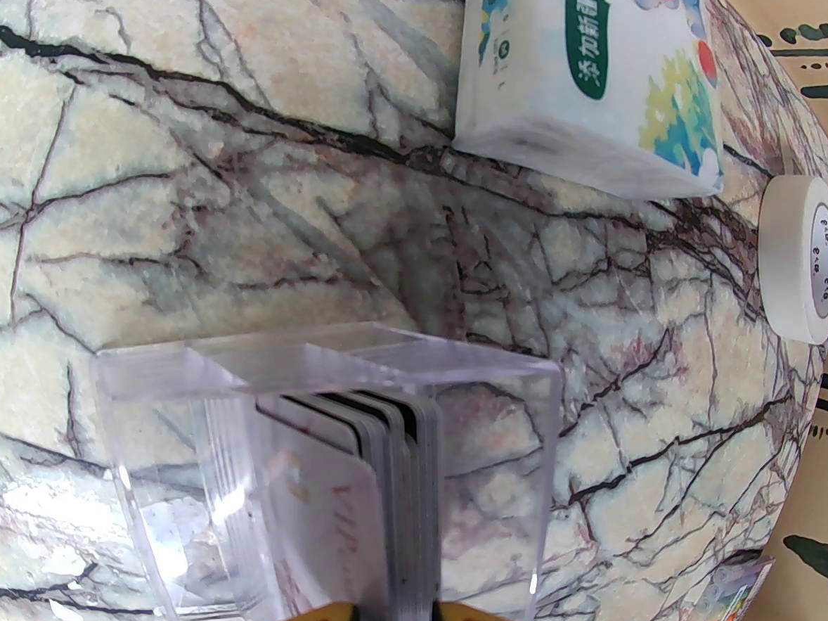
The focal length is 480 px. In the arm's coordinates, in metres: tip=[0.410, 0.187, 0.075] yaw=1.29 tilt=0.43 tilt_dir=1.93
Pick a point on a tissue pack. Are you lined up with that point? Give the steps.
Tissue pack: at (592, 91)
Where the gripper would land: (411, 584)
Gap right in the image: about 0.059 m
Gap up in the image: about 0.111 m
Image right, in the arm's axes = (cos(yaw), sin(yaw)) = (cos(1.29), sin(1.29)) = (0.277, 0.961)
Image up, in the arm's axes = (-sin(yaw), cos(yaw)) = (-0.961, 0.277)
Move = gap right * image right + gap up * image up = 0.059 * (0.277, 0.961) + 0.111 * (-0.961, 0.277) = (-0.090, 0.087) m
Target = tip + move = (0.410, 0.187) + (-0.090, 0.087) = (0.320, 0.274) m
Distance to move = sqrt((-0.090)^2 + 0.087^2) = 0.125 m
Lined up (within 0.02 m)? 0.125 >= 0.02, so no
